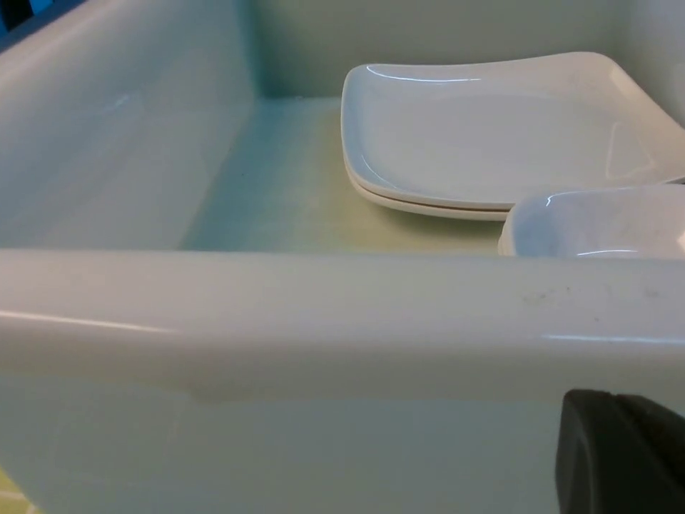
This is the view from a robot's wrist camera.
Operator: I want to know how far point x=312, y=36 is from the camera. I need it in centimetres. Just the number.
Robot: 56.8
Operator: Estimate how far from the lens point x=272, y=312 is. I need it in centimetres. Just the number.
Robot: 14.0
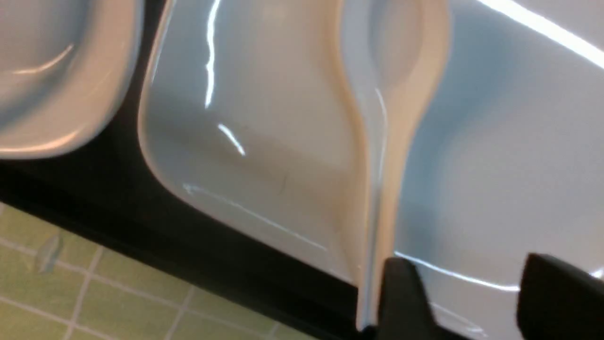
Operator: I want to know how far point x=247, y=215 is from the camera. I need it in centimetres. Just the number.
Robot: 20.5
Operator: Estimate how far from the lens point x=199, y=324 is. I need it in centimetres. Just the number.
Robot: 22.9
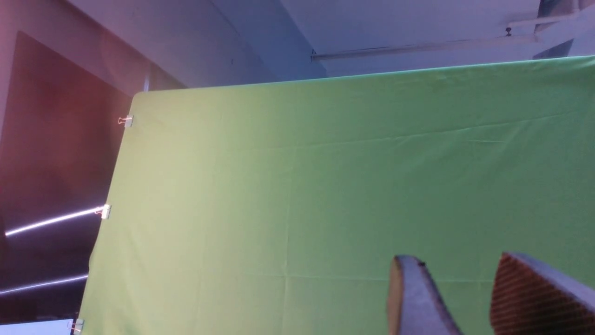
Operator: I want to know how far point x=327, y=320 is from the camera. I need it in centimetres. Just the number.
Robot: 70.1
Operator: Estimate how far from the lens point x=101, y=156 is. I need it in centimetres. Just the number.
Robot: 113.7
